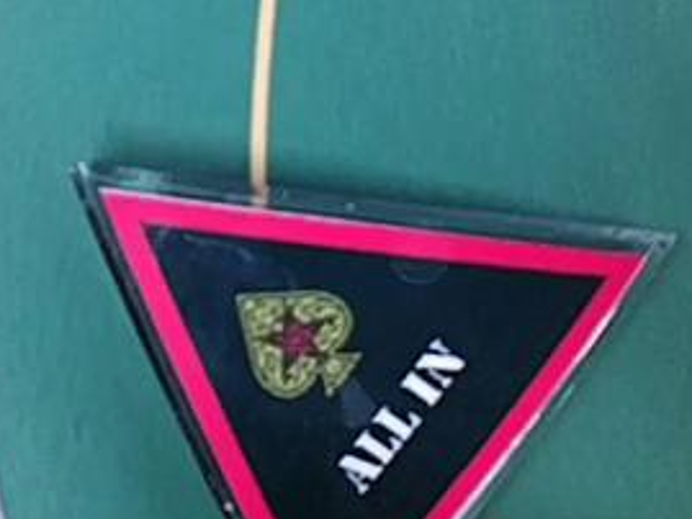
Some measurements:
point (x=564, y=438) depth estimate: 10.9 cm
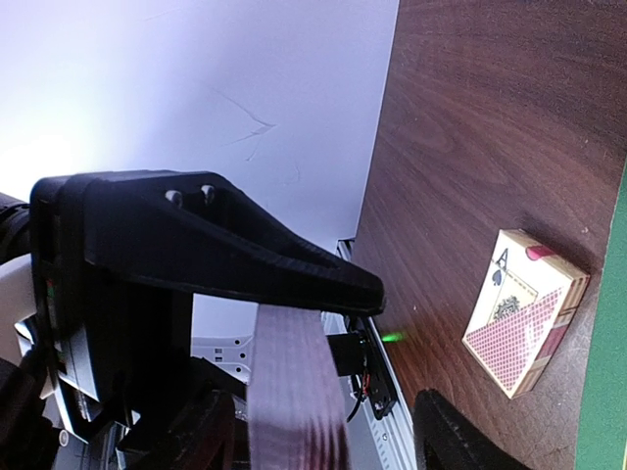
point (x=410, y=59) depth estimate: 33.0 cm
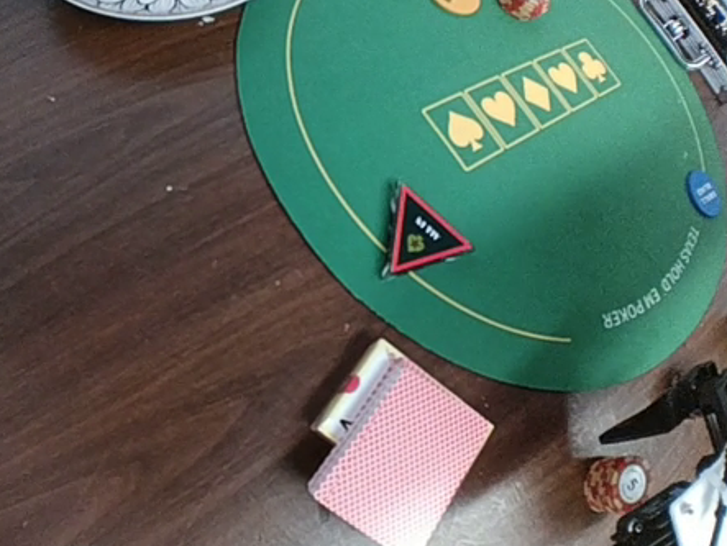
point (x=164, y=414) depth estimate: 29.0 cm
